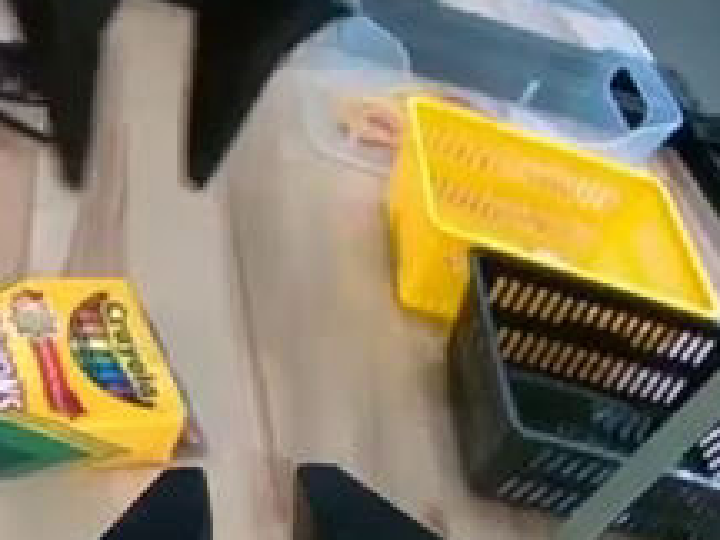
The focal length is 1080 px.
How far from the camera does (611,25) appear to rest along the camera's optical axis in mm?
908

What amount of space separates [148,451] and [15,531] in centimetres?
5.6

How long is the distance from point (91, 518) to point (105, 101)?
0.867 ft

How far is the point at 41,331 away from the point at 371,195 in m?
0.258

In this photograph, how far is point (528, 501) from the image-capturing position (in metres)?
0.462

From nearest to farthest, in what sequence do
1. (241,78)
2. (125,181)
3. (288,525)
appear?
(241,78) < (288,525) < (125,181)

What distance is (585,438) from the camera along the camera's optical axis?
1.731 ft

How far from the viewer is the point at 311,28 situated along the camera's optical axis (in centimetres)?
36.1

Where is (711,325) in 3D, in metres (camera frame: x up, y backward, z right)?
(-0.027, -0.540, 0.160)

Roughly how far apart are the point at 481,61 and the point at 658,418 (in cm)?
29.5

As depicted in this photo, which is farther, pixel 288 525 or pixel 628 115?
pixel 628 115

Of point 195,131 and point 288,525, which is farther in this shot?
point 288,525

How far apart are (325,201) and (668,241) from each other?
0.178m

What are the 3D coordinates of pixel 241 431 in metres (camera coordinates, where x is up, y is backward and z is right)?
(-0.065, -0.432, -0.048)

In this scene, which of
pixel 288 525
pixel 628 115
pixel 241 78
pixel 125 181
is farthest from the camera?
pixel 628 115

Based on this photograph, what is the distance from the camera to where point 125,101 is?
22.42 inches

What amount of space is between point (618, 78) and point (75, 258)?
0.400 m

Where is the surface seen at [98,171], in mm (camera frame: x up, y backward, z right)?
(48, -516, -127)

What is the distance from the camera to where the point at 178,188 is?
1.747 ft

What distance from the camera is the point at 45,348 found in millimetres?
380

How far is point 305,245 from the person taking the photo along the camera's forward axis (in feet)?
1.784

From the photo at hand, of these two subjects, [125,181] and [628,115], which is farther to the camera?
[628,115]

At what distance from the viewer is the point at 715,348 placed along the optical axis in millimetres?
547
